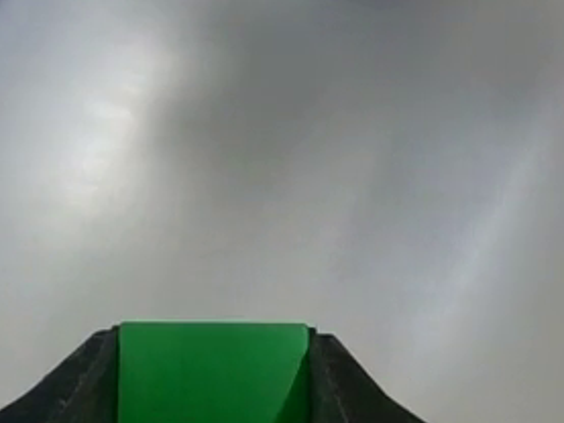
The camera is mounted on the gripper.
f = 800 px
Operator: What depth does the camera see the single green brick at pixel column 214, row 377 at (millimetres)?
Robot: 132 mm.
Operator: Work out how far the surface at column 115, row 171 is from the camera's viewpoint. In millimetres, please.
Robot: 279 mm.
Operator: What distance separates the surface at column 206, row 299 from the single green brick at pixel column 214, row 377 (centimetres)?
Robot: 15.1 cm.
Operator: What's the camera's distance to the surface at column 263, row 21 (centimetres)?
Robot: 29.9 cm.
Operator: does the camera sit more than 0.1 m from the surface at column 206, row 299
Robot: Yep.
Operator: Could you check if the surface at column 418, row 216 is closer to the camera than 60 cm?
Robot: Yep.
